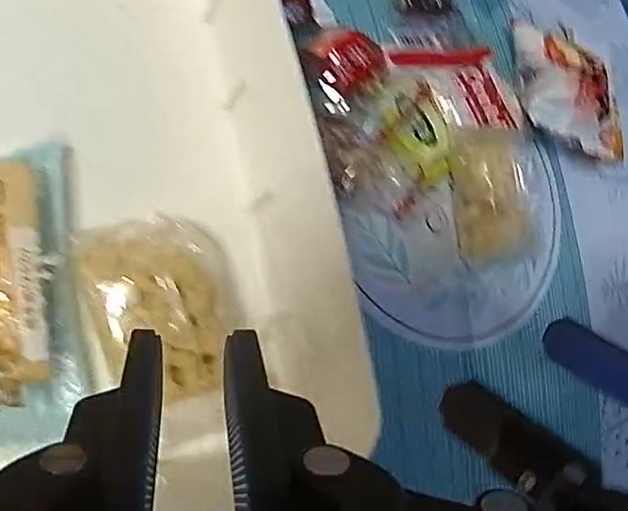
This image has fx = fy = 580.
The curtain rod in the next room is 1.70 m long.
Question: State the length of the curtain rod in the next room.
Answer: 1.70 m

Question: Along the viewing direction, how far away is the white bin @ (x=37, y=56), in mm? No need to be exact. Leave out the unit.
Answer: 287

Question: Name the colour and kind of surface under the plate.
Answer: A blue patterned tablecloth or mat

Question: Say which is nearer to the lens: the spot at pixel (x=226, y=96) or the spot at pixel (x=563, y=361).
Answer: spot at pixel (x=563, y=361)

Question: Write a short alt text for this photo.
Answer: A black two-fingered gripper reaches over a clear-wrapped tan food item in a white bin, with more packaged snacks on a plate nearby.

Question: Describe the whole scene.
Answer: A white bin on the left holds a clear-wrapped tan item and part of another package, with black gripper fingers in front of them. To the right, a plate holds several colourful wrapped snacks, and another package lies beside it. Dark blue and black handle-like objects are at the lower right.

